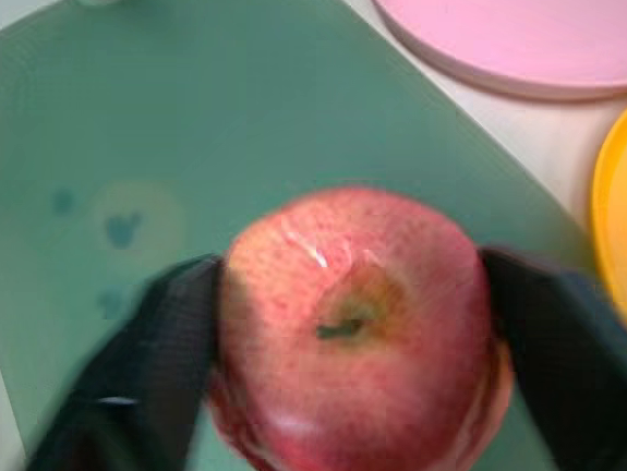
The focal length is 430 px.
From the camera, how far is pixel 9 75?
235 mm

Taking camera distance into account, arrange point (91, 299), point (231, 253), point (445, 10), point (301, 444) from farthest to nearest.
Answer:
point (445, 10) → point (91, 299) → point (231, 253) → point (301, 444)

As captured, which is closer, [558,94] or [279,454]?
[279,454]

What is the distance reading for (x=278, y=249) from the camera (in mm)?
93

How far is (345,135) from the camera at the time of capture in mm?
211

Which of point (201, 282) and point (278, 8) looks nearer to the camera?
point (201, 282)

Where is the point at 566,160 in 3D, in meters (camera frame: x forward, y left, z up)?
(0.197, -0.117, 0.035)

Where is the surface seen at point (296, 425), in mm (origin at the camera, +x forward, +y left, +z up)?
(76, 3, -34)

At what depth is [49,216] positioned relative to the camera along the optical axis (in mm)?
199

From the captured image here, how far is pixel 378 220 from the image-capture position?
0.10 meters

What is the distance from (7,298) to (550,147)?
255 mm

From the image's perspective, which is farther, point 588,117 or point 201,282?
point 588,117

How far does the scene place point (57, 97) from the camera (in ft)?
0.75

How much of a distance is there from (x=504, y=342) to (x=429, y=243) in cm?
2.6

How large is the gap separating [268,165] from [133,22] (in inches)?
5.31

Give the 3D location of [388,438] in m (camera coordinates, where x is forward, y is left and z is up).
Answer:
(0.074, -0.013, -0.035)

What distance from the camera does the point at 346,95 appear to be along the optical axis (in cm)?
22.2

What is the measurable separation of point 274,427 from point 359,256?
0.121 ft

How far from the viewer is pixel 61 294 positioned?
0.601 feet

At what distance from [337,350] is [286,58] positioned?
0.19m

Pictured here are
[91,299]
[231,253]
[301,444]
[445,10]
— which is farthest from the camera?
[445,10]

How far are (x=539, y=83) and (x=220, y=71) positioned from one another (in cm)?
16.1

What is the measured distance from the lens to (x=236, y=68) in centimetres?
23.3
